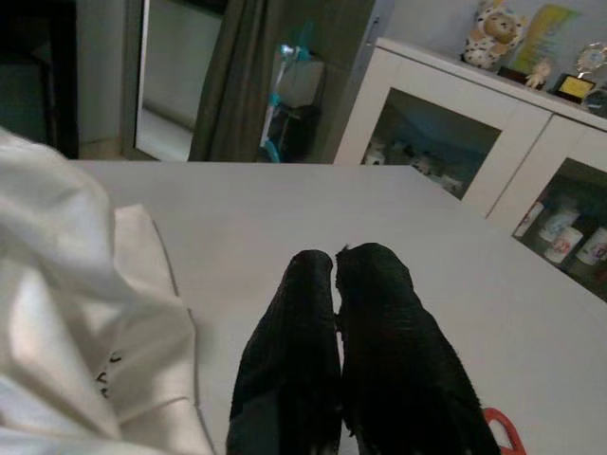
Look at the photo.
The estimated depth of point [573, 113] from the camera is 791 millimeters.
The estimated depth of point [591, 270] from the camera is 916 millimeters.
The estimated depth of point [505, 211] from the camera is 899 millimeters.
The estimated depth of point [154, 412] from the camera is 198 millimeters.
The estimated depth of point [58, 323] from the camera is 133 millimeters.
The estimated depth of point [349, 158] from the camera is 1006 millimeters.
